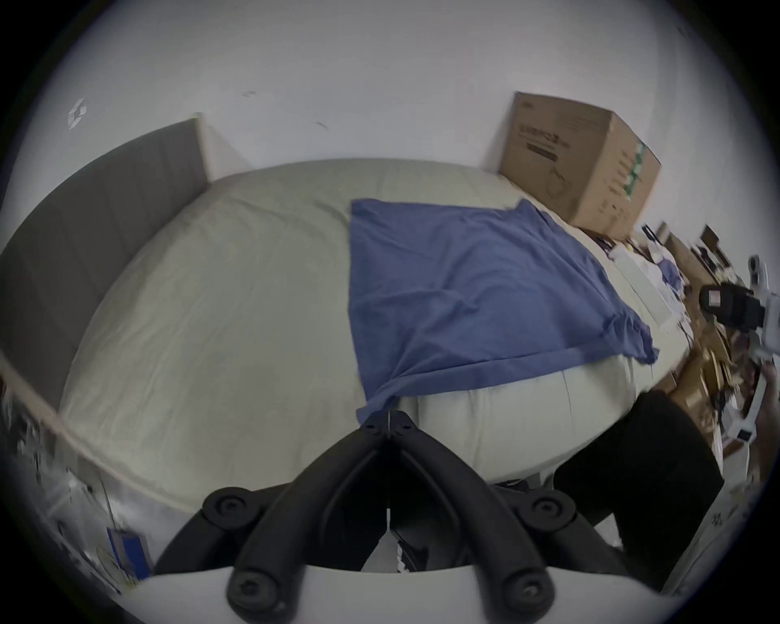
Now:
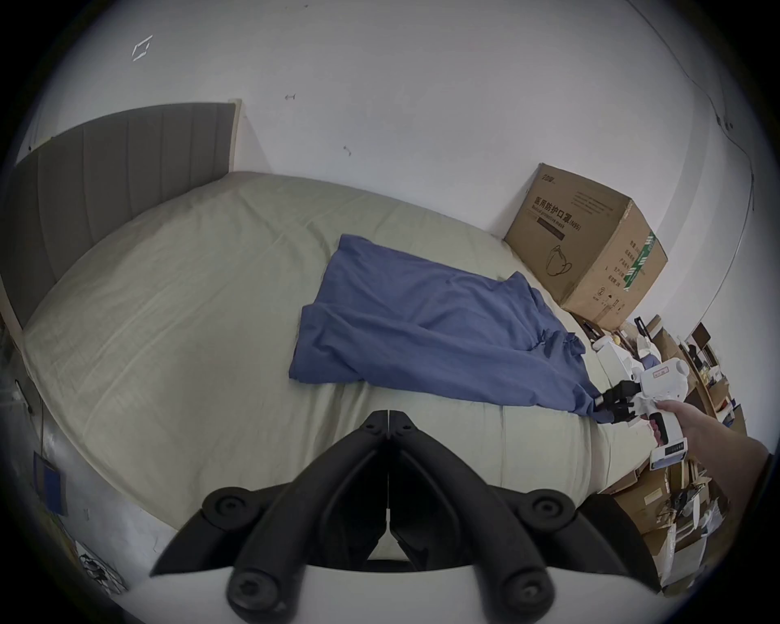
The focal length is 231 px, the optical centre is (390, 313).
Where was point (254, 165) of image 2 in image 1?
[234, 168]
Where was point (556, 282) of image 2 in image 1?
[559, 203]
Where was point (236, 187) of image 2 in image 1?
[226, 191]
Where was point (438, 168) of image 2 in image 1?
[416, 119]
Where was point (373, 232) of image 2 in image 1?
[377, 192]
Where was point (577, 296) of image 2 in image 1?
[583, 211]
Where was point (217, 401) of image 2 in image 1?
[292, 381]
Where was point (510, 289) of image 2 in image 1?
[520, 215]
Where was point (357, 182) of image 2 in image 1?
[340, 153]
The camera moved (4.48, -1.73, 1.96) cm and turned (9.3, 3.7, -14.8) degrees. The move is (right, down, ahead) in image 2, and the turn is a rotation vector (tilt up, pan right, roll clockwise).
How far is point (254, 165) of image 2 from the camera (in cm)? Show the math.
Match in image 1: (234, 168)
Lens distortion: too large to triangulate
Depth by eye ≈ 87.6 cm
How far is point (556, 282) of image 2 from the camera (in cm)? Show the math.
Match in image 1: (559, 203)
Lens distortion: too large to triangulate
Depth by eye ≈ 75.7 cm
